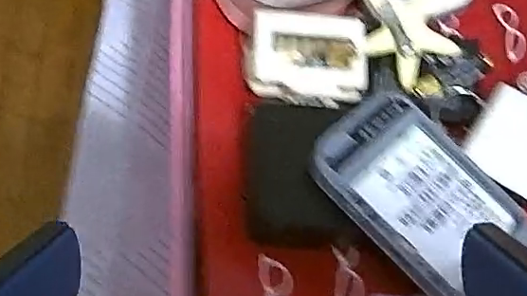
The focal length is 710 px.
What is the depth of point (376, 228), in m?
0.269
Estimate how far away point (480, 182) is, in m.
0.291
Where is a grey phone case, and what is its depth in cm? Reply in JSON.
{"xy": [420, 194], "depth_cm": 28.2}
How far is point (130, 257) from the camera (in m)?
0.287
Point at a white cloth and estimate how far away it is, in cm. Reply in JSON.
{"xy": [121, 52], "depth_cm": 34.8}
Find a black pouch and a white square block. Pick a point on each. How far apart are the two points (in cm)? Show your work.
Black pouch: pixel (282, 180), depth ≈ 28.4 cm
White square block: pixel (524, 147), depth ≈ 29.4 cm
Offset across the image ≈ 10.8 cm
Depth offset = 29.4 - 28.4 = 1.0 cm
Distance = √(offset across the image² + depth offset²) = √(10.8² + 1.0²) = 10.8 cm
